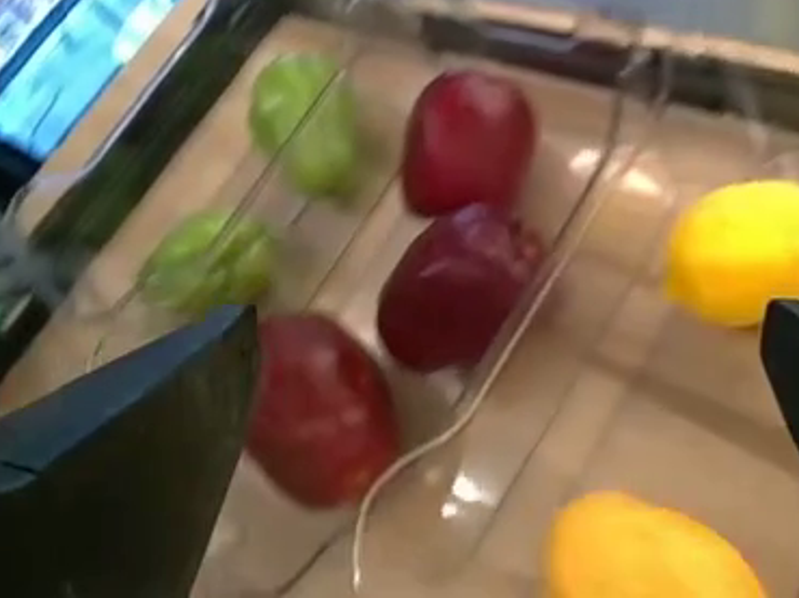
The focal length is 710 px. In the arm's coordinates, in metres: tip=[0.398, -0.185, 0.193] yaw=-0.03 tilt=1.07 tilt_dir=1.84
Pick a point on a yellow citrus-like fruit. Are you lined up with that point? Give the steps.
Yellow citrus-like fruit: at (756, 242)
Spot straight below the gripper: (756, 551)
Error right in the image ≈ 0.030 m
Error up in the image ≈ 0.093 m
Image right, in the arm's axes = (cos(yaw), sin(yaw)) = (cos(-0.03), sin(-0.03)) = (1.000, -0.030)
Image up, in the arm's axes = (-sin(yaw), cos(yaw)) = (0.030, 1.000)
Move = error right × image right + error up × image up = 0.030 × (1.000, -0.030) + 0.093 × (0.030, 1.000) = (0.033, 0.092) m
Goal = tip + move = (0.398, -0.185) + (0.033, 0.092) = (0.431, -0.093) m
Distance to move = √(0.033² + 0.092²) = 0.098 m
Lined up (within 0.02 m)? 0.098 ≥ 0.02, so no
